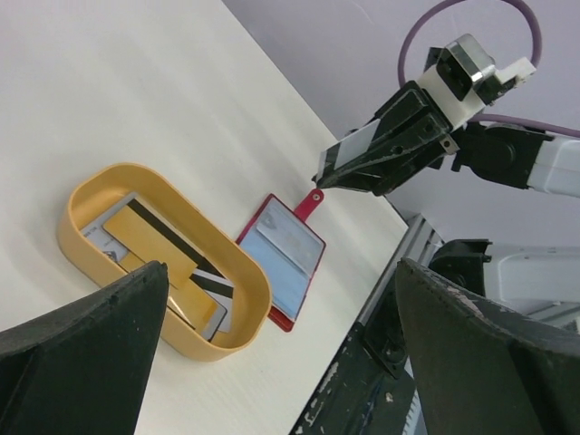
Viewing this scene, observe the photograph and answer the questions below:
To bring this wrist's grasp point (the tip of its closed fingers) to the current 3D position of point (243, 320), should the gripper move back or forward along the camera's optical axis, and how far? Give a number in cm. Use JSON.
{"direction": "forward", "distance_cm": 22.1}

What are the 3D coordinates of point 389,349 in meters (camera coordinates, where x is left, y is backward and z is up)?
(-0.124, -0.487, -0.164)

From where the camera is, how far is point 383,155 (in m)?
0.361

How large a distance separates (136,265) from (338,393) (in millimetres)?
247

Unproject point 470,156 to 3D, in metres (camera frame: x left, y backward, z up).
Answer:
(-0.187, -0.406, 0.063)

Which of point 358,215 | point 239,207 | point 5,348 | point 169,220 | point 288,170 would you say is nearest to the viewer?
point 5,348

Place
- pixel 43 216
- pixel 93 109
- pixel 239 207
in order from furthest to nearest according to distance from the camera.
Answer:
1. pixel 239 207
2. pixel 93 109
3. pixel 43 216

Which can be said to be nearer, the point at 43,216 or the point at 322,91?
the point at 43,216

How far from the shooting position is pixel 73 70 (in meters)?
0.415

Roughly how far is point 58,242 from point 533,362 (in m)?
0.329

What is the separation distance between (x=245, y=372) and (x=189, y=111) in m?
0.326

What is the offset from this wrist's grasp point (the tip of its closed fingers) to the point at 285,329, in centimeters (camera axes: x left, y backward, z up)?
(0.1, -26.2, -9.8)

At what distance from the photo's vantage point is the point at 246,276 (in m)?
0.385

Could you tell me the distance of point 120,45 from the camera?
0.486m

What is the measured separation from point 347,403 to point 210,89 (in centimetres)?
44.4

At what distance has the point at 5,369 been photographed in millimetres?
61

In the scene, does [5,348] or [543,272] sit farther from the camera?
[543,272]

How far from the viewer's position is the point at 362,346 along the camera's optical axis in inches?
18.71

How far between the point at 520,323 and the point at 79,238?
0.930ft

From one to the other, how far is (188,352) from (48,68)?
31.9cm

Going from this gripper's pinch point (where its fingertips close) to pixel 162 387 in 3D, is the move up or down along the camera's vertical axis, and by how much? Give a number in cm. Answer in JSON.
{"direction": "down", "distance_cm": 11.4}

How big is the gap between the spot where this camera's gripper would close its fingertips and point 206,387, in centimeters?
22.5

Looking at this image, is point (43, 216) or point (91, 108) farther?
point (91, 108)

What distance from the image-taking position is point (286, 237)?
478 mm

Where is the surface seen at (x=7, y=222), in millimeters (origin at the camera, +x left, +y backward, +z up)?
(215, -293, -4)

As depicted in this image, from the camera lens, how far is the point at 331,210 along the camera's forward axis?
0.592 m

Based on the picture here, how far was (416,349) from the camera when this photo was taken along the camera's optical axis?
0.124 metres
